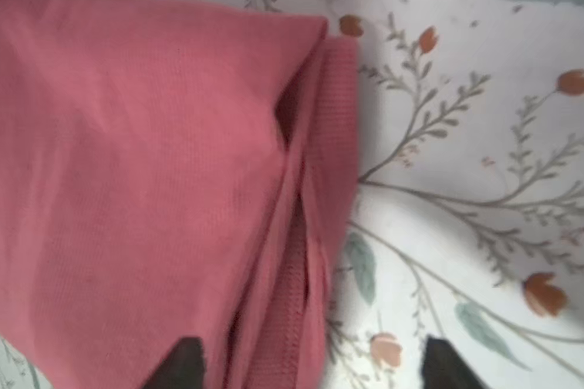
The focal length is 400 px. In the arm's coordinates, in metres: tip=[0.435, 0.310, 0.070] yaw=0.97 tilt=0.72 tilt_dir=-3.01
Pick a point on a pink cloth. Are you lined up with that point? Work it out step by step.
Pink cloth: pixel (162, 121)
Where the gripper would land if lowered straight down: (378, 301)
Gap right in the image ≈ -0.063 m
Gap up in the image ≈ 0.058 m
Image right, in the arm's axes = (cos(yaw), sin(yaw)) = (cos(0.97), sin(0.97)) = (0.565, 0.825)
Image up, in the arm's axes = (-sin(yaw), cos(yaw)) = (-0.825, 0.565)
Move = gap right × image right + gap up × image up = -0.063 × (0.565, 0.825) + 0.058 × (-0.825, 0.565) = (-0.083, -0.019) m
Target = tip + move = (0.435, 0.310) + (-0.083, -0.019) = (0.352, 0.291) m
Length of the move = √((-0.083)² + (-0.019)²) = 0.085 m
Lined up (within 0.02 m)? 0.085 ≥ 0.02, so no
